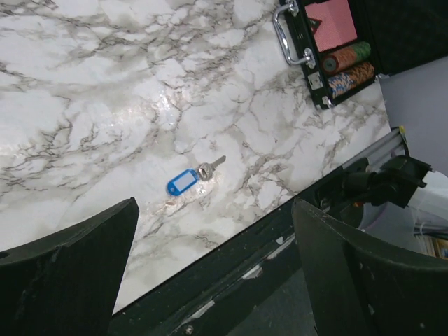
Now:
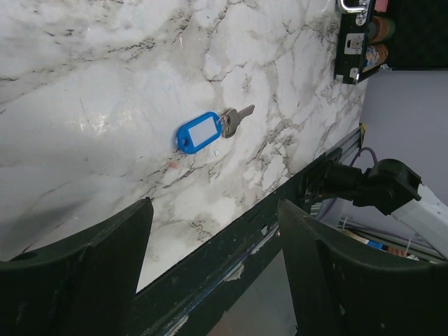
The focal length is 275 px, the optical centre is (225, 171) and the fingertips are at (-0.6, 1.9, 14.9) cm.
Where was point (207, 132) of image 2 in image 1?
[188, 181]
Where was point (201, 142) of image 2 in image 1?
[184, 187]
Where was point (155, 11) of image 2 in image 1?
[138, 135]
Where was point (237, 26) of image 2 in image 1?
[192, 119]
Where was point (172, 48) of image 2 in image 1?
[152, 147]
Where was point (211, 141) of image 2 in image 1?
[191, 185]
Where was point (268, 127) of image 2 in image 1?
[247, 165]
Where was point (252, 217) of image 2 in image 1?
[259, 230]
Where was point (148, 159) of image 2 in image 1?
[153, 202]
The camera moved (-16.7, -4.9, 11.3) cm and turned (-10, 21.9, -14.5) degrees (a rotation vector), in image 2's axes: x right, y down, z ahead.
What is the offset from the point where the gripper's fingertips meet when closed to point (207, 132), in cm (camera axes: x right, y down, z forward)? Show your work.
Match in image 1: (188, 181)
Lens distortion: small
With the camera's turn undone = (188, 181) rotated by (10, -21.9, 14.5) degrees = (74, 105)
Shift in x = 74 − 207 = -133 px
Pixels from centre = 74 − 225 = -151 px
Depth = (focal length × move right − pixels from centre × move ahead) ÷ shift = (275 × (-16.7) − (-151) × 11.3) ÷ (-133) = (-4592.5 − (-1706.3)) ÷ (-133) = -2886.2 ÷ (-133) = 21.7 cm
Right of the camera = (x − centre x) × depth ÷ focal length = (207 − 225) × 21.7 ÷ 275 = -1.4 cm
Down from the camera = (y − centre y) × depth ÷ focal length = (132 − 171) × 21.7 ÷ 275 = -3.1 cm
Offset = (right, down, depth) − fingertips = (-1.4, -3.1, 21.7) − (-0.6, 1.9, 14.9) = (-0.8, -5.0, 6.8) cm
Would closing now pinch that exact spot? no
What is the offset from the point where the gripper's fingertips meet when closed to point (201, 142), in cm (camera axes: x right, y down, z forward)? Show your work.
Match in image 1: (184, 187)
Lens distortion: small
With the camera's turn undone = (184, 187) rotated by (10, -21.9, 14.5) degrees = (67, 110)
Shift in x = 67 − 201 = -134 px
Pixels from centre = 67 − 225 = -158 px
Depth = (focal length × move right − pixels from centre × move ahead) ÷ shift = (275 × (-16.7) − (-158) × 11.3) ÷ (-134) = (-4592.5 − (-1785.4)) ÷ (-134) = -2807.1 ÷ (-134) = 20.9 cm
Right of the camera = (x − centre x) × depth ÷ focal length = (201 − 225) × 20.9 ÷ 275 = -1.8 cm
Down from the camera = (y − centre y) × depth ÷ focal length = (142 − 171) × 20.9 ÷ 275 = -2.2 cm
Offset = (right, down, depth) − fingertips = (-1.8, -2.2, 20.9) − (-0.6, 1.9, 14.9) = (-1.2, -4.1, 6.0) cm
Would closing now pinch that exact spot? no
